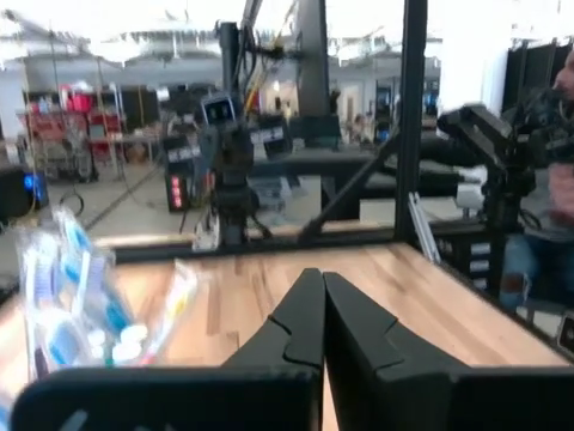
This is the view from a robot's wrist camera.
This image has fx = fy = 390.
Point 206,351 is how far from the camera?
A) 0.306m B) 0.697m C) 0.462m
Answer:
C
Point 195,308 is how far from the camera?
A) 0.566m B) 0.150m C) 0.292m
Answer:
A
Point 511,347 is how far from the camera?
A) 0.111m B) 0.894m C) 0.223m D) 0.446m
Answer:
D
Point 438,334 is how far from the camera?
A) 0.771m B) 0.478m
Answer:
B
Point 488,389 is how far from the camera?
A) 0.017m B) 0.073m C) 0.035m D) 0.008m
Answer:
C
Point 400,248 is how far from the camera?
A) 1.545m B) 6.215m C) 0.771m D) 3.099m
Answer:
C
Please determine how far apart point 206,351 and point 309,250 are.
A) 0.224m B) 0.353m C) 0.558m
Answer:
B
